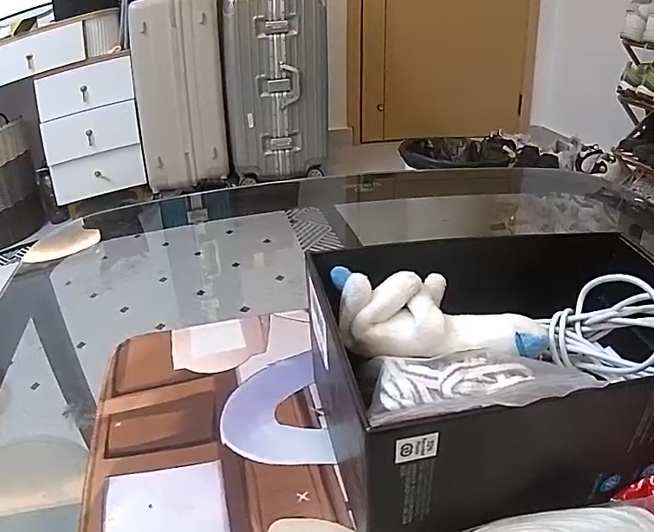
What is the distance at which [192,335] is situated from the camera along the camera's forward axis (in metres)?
0.320

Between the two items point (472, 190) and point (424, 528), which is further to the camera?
point (472, 190)

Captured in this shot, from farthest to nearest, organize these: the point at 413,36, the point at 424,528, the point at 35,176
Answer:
the point at 413,36
the point at 35,176
the point at 424,528

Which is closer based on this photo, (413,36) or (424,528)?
(424,528)

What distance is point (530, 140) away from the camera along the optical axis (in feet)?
7.385

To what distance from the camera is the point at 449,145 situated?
4.488 ft

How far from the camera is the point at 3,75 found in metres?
1.496

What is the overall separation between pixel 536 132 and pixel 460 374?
2546 millimetres

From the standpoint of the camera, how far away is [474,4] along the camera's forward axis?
223.1 cm

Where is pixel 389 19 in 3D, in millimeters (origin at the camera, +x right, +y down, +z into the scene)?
(237, -1121, 2204)

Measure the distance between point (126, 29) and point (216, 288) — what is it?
158.1 cm

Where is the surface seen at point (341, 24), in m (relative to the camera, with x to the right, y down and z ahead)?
(0.032, -1.069, 2.174)

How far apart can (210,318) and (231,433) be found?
4.57 inches

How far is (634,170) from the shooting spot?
5.593 ft

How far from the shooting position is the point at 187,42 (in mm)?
1627

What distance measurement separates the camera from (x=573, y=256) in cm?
26.4

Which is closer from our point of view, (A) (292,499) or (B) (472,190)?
(A) (292,499)

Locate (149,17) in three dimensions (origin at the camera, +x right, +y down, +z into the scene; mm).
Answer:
(-592, -840, 1557)

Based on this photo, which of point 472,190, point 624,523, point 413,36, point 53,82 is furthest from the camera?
point 413,36

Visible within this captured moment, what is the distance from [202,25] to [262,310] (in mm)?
1565

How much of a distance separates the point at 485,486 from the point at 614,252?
0.566 feet

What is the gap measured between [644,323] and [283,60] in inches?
66.92

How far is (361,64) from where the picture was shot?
228.1 cm
